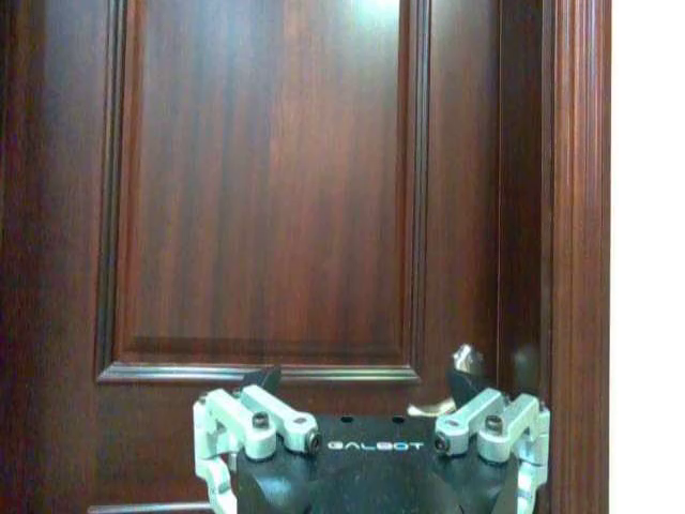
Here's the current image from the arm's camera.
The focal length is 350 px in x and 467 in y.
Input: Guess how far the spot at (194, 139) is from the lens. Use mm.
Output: 462 millimetres
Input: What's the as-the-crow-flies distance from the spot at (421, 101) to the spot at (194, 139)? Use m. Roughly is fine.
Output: 0.32 metres
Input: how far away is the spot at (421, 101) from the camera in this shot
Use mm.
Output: 495 millimetres
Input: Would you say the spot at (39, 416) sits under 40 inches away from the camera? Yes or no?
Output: Yes
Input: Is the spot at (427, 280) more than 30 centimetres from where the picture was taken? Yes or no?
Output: Yes
